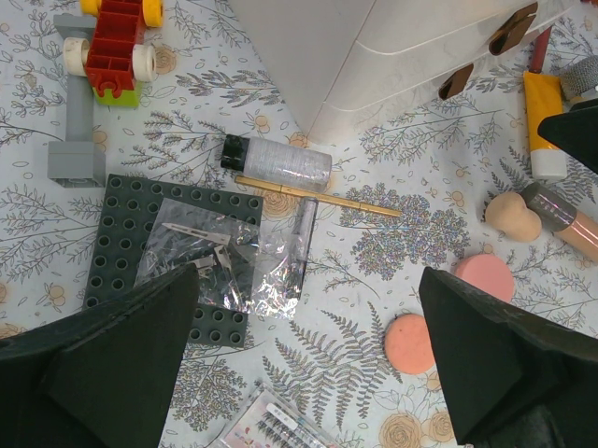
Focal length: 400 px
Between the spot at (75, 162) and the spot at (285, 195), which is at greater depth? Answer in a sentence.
Comparing the spot at (75, 162) with the spot at (285, 195), the object at greater depth is the spot at (285, 195).

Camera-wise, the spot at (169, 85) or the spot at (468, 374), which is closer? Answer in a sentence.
Between the spot at (468, 374) and the spot at (169, 85), the nearer to the camera turns out to be the spot at (468, 374).

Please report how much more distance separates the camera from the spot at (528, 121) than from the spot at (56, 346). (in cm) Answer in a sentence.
The extra depth of the spot at (528, 121) over the spot at (56, 346) is 33.5 cm.

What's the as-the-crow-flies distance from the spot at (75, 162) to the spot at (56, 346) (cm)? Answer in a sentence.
The actual distance between the spot at (75, 162) and the spot at (56, 346) is close to 27.1 cm.

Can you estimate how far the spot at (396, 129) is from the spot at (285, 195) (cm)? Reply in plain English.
Straight-line distance, the spot at (285, 195) to the spot at (396, 129): 13.0 cm.

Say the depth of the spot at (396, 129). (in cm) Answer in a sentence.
The estimated depth of the spot at (396, 129) from the camera is 39.0 cm.

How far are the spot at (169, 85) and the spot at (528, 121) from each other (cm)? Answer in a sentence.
distance from the spot at (169, 85) to the spot at (528, 121) is roughly 36.0 cm

